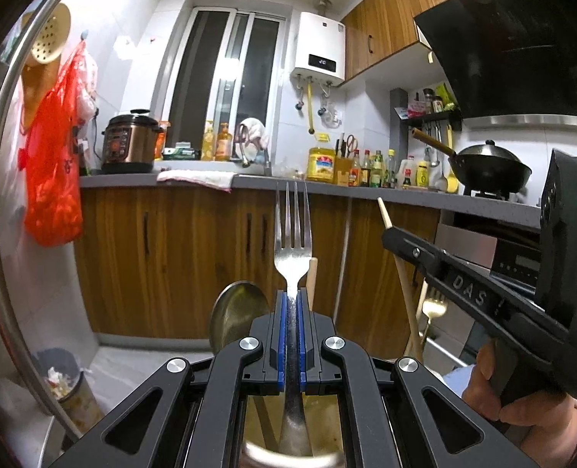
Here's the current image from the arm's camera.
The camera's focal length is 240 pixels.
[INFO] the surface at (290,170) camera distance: 133.1 cm
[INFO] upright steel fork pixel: (293,262)
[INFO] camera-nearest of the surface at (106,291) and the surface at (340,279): the surface at (106,291)
